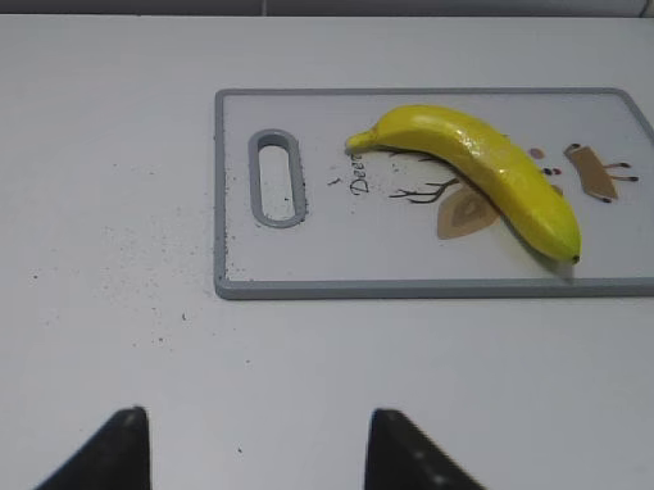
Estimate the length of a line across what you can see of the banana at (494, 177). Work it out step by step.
Physical span ≈ 16.0 cm
Edge pixels: (382, 117), (576, 221)
Apparent span = √((576 - 382)² + (221 - 117)²) = 220 px
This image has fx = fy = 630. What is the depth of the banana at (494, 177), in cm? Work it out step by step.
Distance from the camera = focal length · physical span / apparent span = 630 · 16.0 / 220 = 45.8 cm
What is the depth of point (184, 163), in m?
0.51
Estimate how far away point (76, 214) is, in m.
0.47
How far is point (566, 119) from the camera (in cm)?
52.6
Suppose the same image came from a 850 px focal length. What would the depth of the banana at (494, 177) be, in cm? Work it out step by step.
Distance from the camera = focal length · physical span / apparent span = 850 · 16.0 / 220 = 61.8 cm
